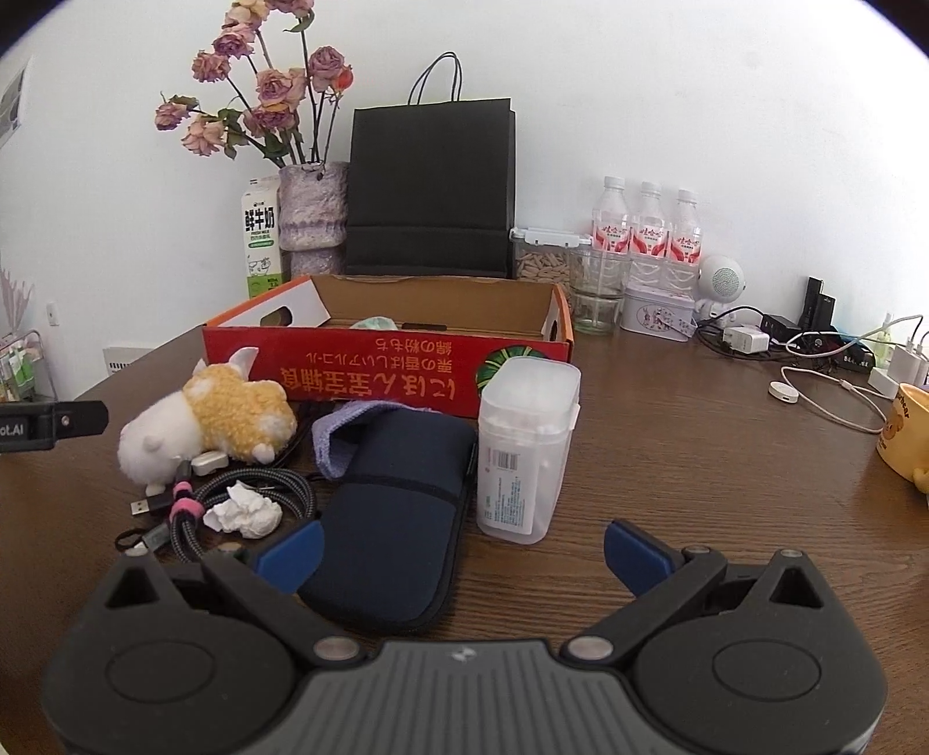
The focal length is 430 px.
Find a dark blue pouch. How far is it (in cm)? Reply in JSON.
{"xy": [394, 511], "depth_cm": 20.0}
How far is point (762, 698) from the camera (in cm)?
3.8
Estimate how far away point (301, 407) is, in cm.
34.4
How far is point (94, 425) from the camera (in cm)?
16.5
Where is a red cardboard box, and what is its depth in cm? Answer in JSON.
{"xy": [382, 371], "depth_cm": 33.4}
